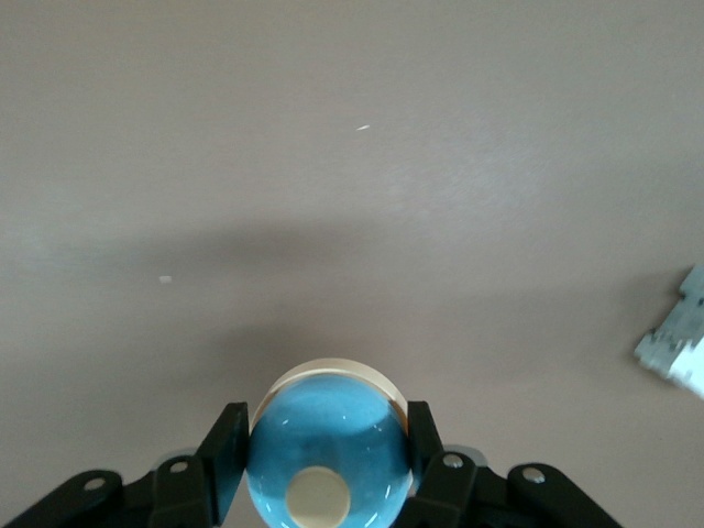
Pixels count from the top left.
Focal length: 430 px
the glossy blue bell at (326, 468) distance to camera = 0.13 meters.
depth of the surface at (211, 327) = 0.29 meters.
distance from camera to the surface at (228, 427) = 0.14 meters.
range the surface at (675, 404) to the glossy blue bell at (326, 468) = 0.29 meters.
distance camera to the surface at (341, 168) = 0.28 meters.
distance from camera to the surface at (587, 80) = 0.28 meters.
